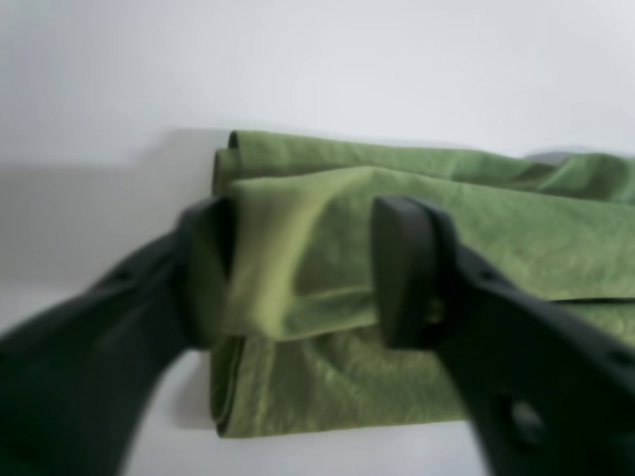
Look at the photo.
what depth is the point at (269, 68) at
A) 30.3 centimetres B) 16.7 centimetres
B) 16.7 centimetres
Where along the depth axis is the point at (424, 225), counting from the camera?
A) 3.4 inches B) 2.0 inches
A) 3.4 inches
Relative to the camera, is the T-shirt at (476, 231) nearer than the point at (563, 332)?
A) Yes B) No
B) No
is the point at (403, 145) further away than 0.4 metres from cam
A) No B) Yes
A) No
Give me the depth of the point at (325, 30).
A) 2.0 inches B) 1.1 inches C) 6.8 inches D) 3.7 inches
C) 6.8 inches
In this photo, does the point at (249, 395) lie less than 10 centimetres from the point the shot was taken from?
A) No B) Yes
A) No
